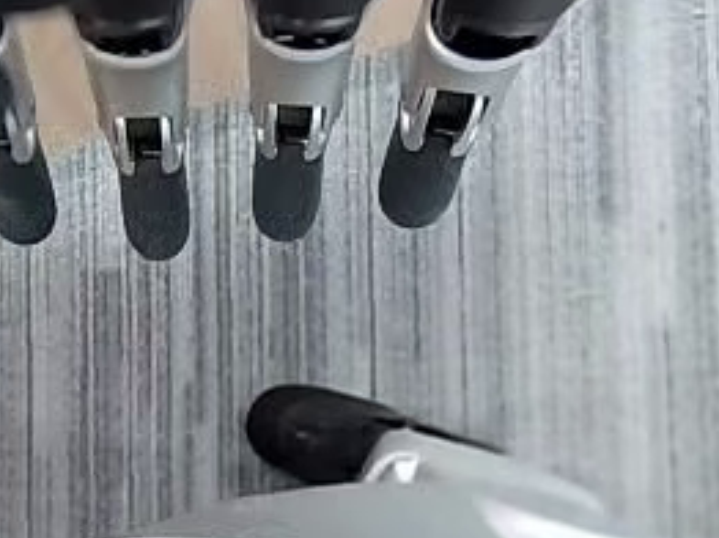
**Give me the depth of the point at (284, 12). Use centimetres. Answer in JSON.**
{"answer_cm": 13.3}

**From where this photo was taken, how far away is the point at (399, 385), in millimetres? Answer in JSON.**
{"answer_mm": 636}

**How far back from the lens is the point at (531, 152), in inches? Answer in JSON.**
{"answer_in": 26.3}

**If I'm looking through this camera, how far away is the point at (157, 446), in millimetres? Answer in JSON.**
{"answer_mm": 630}

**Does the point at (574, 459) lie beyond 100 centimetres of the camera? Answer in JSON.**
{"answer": false}

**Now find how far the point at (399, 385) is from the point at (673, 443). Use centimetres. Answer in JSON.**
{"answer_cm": 17.3}

